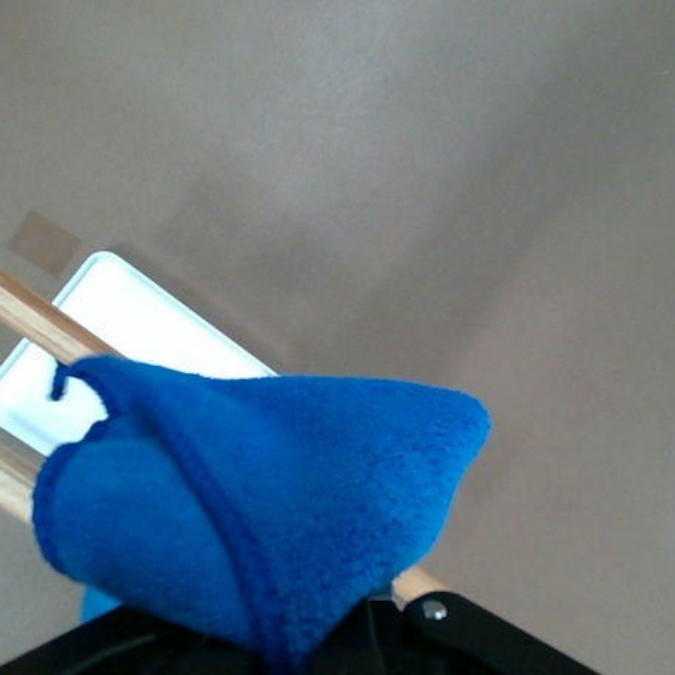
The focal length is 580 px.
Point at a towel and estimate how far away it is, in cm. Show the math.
Pixel: (243, 509)
Endpoints: (35, 503), (438, 535)
Apparent span = √((438 − 35)² + (535 − 503)²) = 404 px
Physical span ≈ 6.9 cm
Distance from the camera = focal length × physical span ÷ apparent span = 580 × 6.9 ÷ 404 = 9.9 cm
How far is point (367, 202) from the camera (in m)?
0.329
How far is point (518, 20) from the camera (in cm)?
34.1
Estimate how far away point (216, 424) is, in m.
0.110
